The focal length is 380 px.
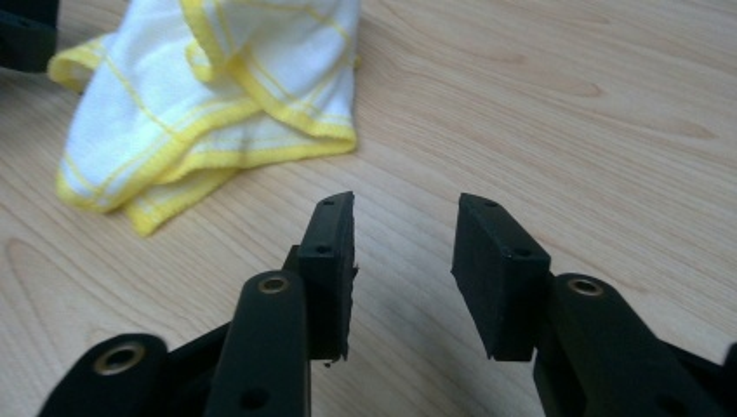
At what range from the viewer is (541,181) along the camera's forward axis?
0.161 m

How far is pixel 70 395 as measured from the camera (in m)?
0.049

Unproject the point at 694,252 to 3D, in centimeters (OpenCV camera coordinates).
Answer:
(12.3, 1.7, 14.1)

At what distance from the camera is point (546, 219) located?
15.1 centimetres

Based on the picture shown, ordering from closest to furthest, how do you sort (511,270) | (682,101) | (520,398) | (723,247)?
(511,270), (520,398), (723,247), (682,101)

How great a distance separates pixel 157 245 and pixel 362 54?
142 millimetres

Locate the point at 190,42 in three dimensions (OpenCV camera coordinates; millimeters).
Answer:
(-76, -70, 160)

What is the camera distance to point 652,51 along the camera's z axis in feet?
0.675

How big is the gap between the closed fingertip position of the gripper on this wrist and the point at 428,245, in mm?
37

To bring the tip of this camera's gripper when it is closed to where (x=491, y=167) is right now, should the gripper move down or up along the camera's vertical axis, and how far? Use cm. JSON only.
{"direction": "up", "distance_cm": 2.4}

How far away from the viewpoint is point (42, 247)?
0.148m

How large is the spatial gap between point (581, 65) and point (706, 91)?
0.195 ft

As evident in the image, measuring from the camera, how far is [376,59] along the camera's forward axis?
8.14 inches

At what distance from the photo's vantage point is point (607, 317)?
6.1 centimetres

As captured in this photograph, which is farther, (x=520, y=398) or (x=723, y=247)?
(x=723, y=247)

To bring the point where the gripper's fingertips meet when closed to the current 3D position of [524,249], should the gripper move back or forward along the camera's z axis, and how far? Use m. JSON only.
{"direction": "back", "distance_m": 0.038}

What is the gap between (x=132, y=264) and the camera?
0.470ft

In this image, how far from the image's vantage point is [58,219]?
0.155 m

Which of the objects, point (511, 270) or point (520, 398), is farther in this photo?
point (520, 398)

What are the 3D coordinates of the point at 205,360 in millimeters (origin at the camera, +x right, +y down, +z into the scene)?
(-27, 26, 63)

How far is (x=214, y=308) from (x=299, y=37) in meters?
0.113

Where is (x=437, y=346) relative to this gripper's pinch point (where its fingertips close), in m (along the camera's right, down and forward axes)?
(0.014, 0.040, 0.013)

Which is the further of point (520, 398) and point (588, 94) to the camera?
point (588, 94)

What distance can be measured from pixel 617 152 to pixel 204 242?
0.596ft

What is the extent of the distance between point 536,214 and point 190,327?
13.7 cm

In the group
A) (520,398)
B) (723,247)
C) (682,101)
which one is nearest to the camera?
(520,398)

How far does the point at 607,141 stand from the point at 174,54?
19.4cm
